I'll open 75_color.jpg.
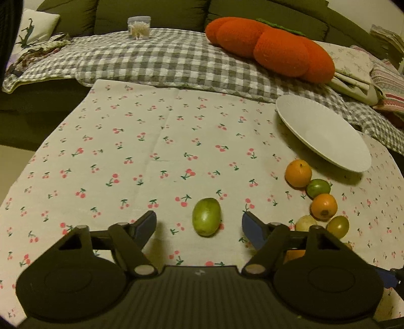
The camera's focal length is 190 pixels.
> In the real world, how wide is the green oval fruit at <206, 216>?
Around 3 cm, I'd say.
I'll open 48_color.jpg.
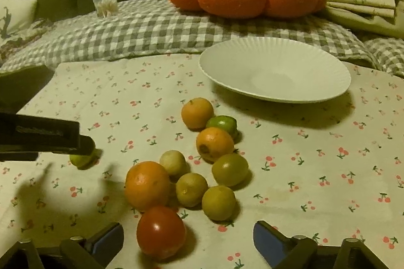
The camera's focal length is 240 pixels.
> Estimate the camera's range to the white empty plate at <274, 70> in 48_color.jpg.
33 cm, roughly.
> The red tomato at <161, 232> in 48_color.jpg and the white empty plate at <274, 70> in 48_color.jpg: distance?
Roughly 30 cm.
